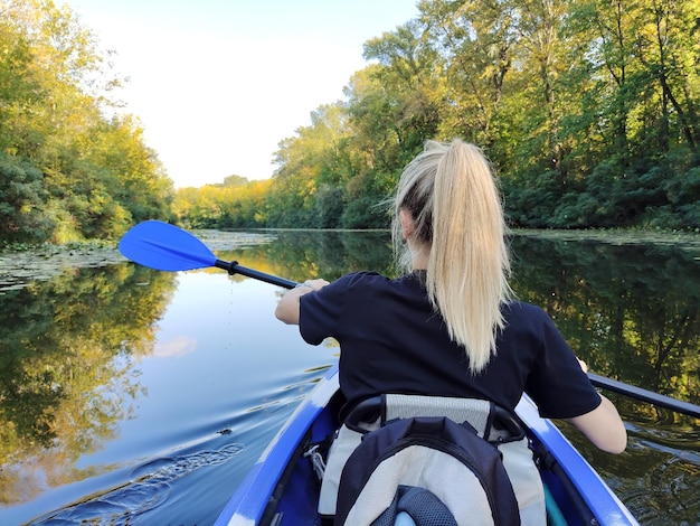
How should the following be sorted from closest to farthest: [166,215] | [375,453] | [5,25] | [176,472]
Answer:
1. [375,453]
2. [176,472]
3. [5,25]
4. [166,215]

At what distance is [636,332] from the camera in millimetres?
4148

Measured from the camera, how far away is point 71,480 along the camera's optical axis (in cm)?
217

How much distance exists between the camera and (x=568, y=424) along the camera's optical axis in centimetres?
264

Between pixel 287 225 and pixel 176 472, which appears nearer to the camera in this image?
pixel 176 472

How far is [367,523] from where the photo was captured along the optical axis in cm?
81

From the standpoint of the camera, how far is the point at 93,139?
23.1 meters

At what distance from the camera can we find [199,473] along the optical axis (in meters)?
2.25

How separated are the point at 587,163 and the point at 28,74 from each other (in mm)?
20470

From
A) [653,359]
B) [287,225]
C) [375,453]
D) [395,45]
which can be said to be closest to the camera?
[375,453]

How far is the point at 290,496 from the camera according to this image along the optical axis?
4.81 ft

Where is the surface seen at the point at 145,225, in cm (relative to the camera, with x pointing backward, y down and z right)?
(-294, -24, -130)

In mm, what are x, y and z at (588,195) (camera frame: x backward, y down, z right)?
(-17031, -2488, 8781)

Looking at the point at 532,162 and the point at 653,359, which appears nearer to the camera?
the point at 653,359

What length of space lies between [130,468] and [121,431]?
476mm

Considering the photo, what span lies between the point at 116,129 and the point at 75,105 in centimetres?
829

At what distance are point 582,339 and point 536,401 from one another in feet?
10.6

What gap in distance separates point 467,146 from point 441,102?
85.9 feet

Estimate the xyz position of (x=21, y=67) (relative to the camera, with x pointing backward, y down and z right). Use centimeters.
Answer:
(-1469, -619, -1041)

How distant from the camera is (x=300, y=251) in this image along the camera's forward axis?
583 inches

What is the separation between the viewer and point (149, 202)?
30.4 meters

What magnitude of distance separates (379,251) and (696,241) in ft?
24.6

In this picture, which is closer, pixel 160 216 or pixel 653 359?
pixel 653 359
